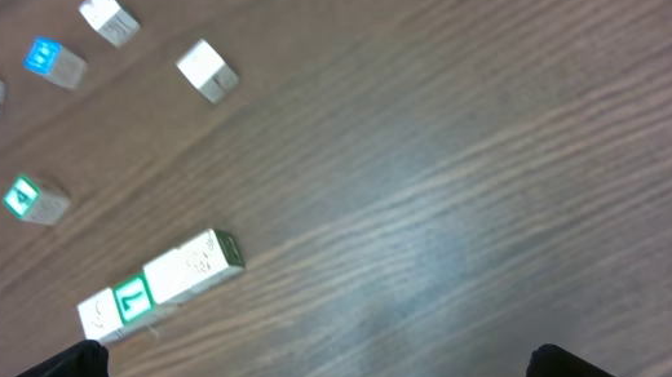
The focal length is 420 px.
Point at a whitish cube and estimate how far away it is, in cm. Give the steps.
Pixel: (115, 25)
Edges: (96, 30), (120, 6)
Apparent size = sqrt((120 - 96)^2 + (30 - 6)^2) = 34 px
True size ≈ 2.9 cm
Distance from the camera = focal length * true size / apparent size = 420 * 2.9 / 34 = 35.8 cm
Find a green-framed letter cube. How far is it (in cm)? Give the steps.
Pixel: (35, 200)
Edges: (27, 221), (44, 185)
Apparent size = sqrt((44 - 27)^2 + (221 - 185)^2) = 40 px
True size ≈ 3.3 cm
Distance from the camera = focal length * true size / apparent size = 420 * 3.3 / 40 = 34.6 cm
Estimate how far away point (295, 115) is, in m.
0.33
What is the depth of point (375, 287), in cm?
28.6
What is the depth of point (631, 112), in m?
0.27
